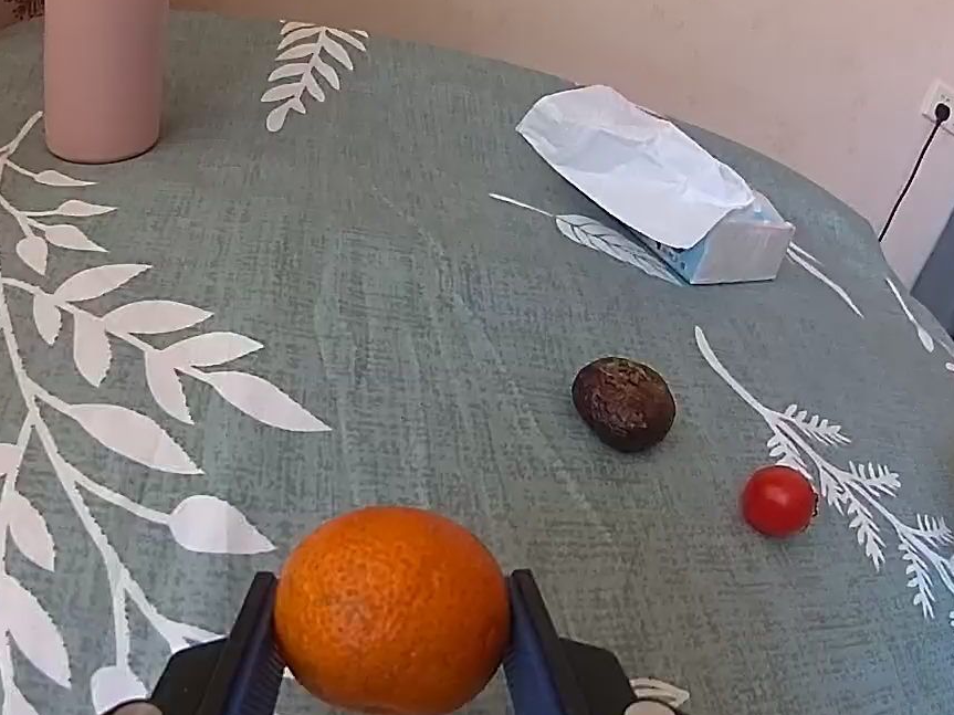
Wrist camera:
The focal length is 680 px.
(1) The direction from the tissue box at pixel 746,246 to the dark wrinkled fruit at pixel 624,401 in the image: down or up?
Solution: down
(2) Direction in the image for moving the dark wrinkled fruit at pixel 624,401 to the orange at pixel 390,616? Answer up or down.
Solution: down
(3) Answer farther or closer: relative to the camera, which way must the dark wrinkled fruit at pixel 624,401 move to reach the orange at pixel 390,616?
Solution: closer
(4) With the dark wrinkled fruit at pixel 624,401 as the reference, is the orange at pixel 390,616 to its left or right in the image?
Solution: left
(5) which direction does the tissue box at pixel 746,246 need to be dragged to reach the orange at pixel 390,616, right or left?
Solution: left
